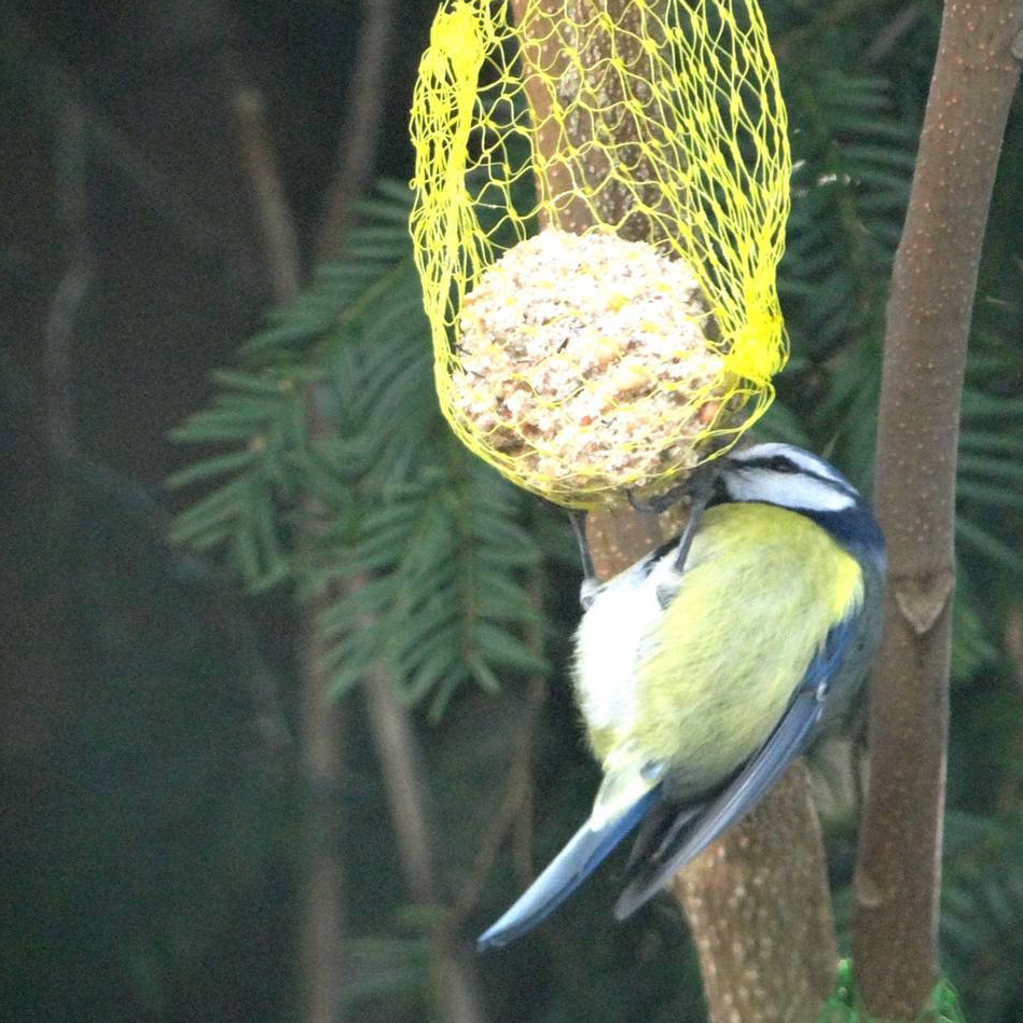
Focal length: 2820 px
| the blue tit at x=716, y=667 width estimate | 0.055 metres |
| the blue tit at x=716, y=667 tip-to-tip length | 0.118 metres |
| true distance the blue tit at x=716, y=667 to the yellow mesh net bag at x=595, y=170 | 0.113 metres |
